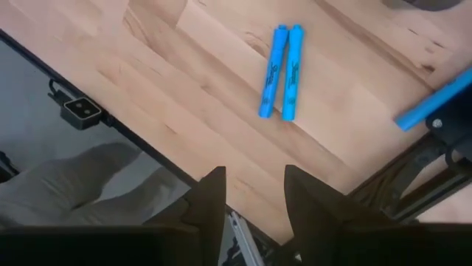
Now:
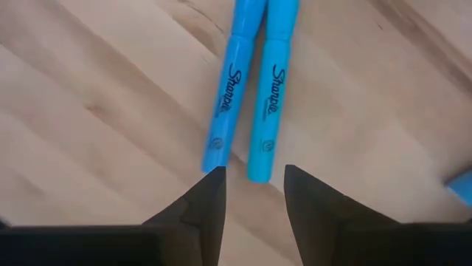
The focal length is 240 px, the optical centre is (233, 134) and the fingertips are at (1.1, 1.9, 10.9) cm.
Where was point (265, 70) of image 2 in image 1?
[289, 64]
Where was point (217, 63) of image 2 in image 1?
[265, 61]
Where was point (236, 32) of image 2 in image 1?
[274, 48]
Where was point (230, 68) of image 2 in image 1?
[271, 64]
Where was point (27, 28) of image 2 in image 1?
[175, 50]
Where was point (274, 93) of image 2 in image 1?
[293, 75]
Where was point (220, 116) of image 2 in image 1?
[267, 87]
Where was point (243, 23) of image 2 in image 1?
[277, 43]
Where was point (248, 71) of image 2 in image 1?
[280, 64]
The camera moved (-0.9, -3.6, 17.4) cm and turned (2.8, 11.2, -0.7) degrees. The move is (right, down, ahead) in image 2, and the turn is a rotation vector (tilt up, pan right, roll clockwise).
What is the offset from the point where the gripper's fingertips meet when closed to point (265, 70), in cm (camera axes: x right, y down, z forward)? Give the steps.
Match in image 1: (289, 64)
Lens distortion: small
Without the rotation = (289, 64) rotated by (-2.8, -11.2, 0.7) degrees = (241, 79)
Disparity in x = 241 - 265 = -24 px
Pixels from centre = 241 - 233 = 8 px
Depth = (focal length * move right - pixels from centre * move ahead) / disparity = (240 * (-0.9) - 8 * 17.4) / (-24) = (-216 - 139.2) / (-24) = -355.2 / (-24) = 14.8 cm
Right of the camera = (x - centre x) * depth / focal length = (265 - 233) * 14.8 / 240 = 2.0 cm
Down from the camera = (y - centre y) * depth / focal length = (70 - 134) * 14.8 / 240 = -3.9 cm
From the fingertips = (right, down, depth) - fingertips = (2.0, -3.9, 14.8) - (1.1, 1.9, 10.9) = (0.9, -5.8, 3.9) cm
Is that point where the fingertips would close? no
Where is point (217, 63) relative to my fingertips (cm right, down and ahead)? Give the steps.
Match in image 1: (265, 61)
Lens distortion: small
Without the rotation = (265, 61) rotated by (-2.8, -11.2, 0.7) degrees = (219, 74)
Disparity in y = 74 - 63 = 11 px
Pixels from centre = 74 - 134 = -60 px
Depth = (focal length * move down - pixels from centre * move ahead) / disparity = (240 * (-3.6) - (-60) * 17.4) / 11 = (-864 - (-1044)) / 11 = 180 / 11 = 16.4 cm
Right of the camera = (x - centre x) * depth / focal length = (217 - 233) * 16.4 / 240 = -1.1 cm
Down from the camera = (y - centre y) * depth / focal length = (63 - 134) * 16.4 / 240 = -4.9 cm
From the fingertips = (right, down, depth) - fingertips = (-1.1, -4.9, 16.4) - (1.1, 1.9, 10.9) = (-2.2, -6.8, 5.5) cm
Is that point where the fingertips would close? no
